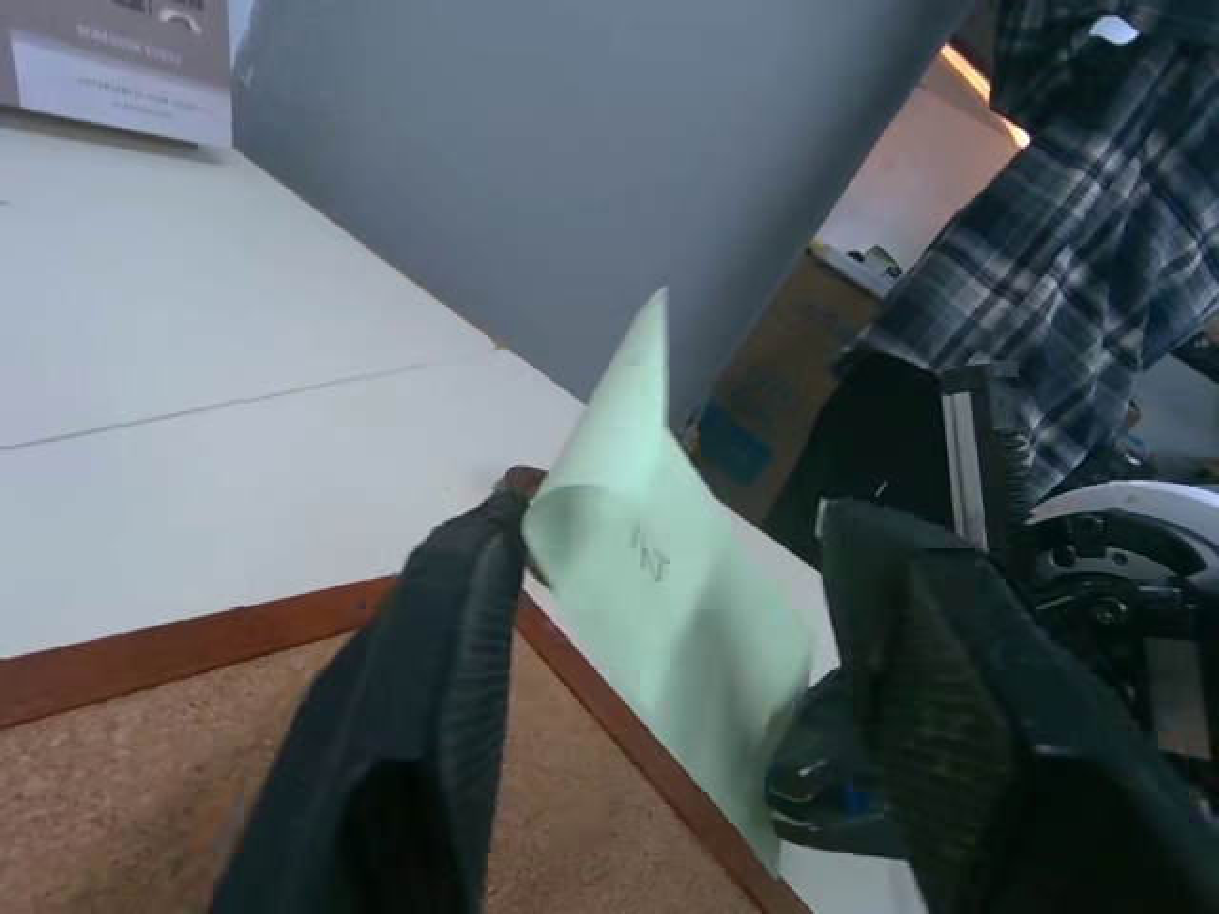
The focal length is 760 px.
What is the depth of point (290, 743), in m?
0.062
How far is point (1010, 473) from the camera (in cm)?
13.7
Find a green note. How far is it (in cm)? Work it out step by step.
Pixel: (677, 574)
Endpoints: (587, 404), (780, 849)
Apparent span = √((780 − 587)² + (849 − 404)²) = 485 px
Actual span ≈ 7.5 cm
Depth = focal length × actual span ÷ apparent span = 760 × 7.5 ÷ 485 = 11.8 cm
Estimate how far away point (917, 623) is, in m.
0.075
